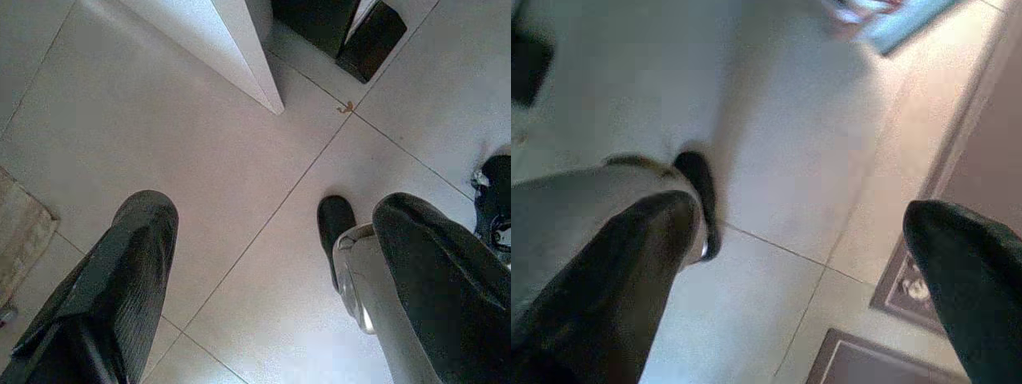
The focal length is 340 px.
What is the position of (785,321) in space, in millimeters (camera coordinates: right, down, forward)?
(37, 243, 635)

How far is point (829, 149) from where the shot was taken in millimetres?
596

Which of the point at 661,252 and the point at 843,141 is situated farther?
the point at 843,141

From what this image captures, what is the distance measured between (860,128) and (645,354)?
1.875 feet

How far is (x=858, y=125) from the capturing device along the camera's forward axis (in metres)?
0.59

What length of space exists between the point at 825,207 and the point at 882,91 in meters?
0.23

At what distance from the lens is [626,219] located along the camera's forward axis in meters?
0.08

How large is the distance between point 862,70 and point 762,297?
443 millimetres

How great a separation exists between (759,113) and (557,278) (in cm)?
54.0

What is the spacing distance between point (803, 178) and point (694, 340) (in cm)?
35.6

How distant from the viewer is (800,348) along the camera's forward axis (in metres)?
0.64

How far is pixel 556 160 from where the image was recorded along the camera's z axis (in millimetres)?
578

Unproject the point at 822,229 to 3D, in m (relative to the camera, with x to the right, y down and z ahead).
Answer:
(0.102, 0.068, 0.615)

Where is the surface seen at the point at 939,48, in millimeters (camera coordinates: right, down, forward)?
(304, -250, 580)

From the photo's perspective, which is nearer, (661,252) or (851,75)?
(661,252)

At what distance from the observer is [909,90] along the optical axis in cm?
58.7

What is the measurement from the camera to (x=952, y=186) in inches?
24.07

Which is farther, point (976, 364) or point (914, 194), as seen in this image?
point (914, 194)

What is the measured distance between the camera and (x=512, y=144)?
0.57 meters

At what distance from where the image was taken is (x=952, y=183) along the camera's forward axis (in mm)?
611
